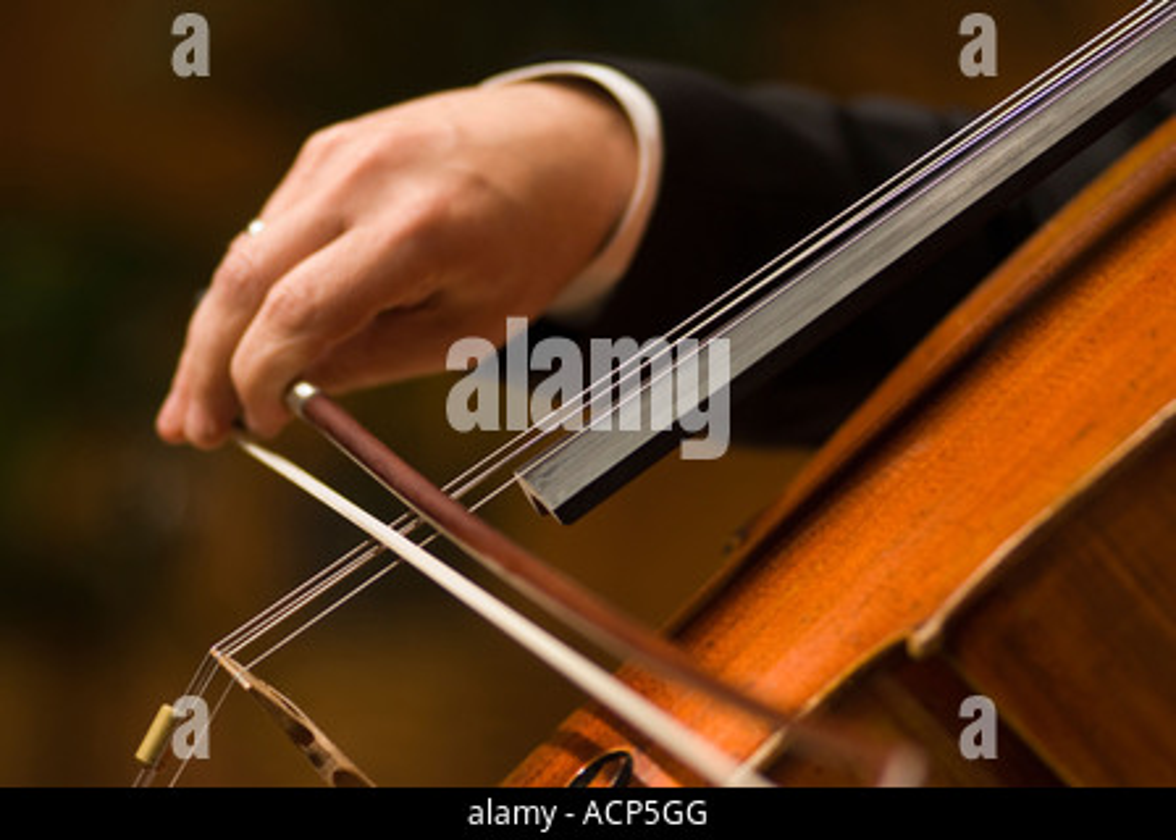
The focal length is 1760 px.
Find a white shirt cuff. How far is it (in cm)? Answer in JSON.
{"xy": [641, 195], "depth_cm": 54.3}
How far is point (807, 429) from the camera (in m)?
0.593
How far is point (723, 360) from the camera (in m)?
0.419
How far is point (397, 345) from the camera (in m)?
0.522
